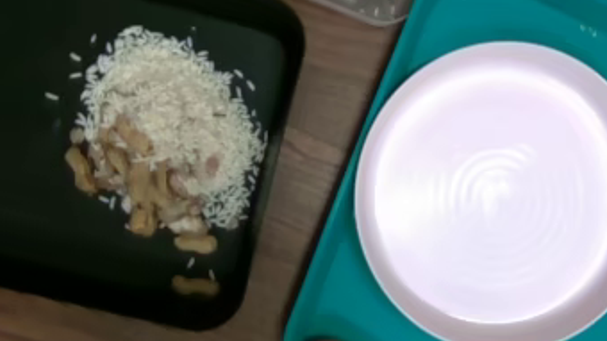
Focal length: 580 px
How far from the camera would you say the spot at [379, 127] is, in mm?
342 mm.
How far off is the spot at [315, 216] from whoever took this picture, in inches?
14.1 in.
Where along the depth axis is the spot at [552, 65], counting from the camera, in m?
0.348 m.
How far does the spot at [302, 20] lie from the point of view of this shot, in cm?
36.2 cm.
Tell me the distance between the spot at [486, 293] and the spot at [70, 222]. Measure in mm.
258 mm.
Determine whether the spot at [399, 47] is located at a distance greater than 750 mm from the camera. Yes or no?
No.
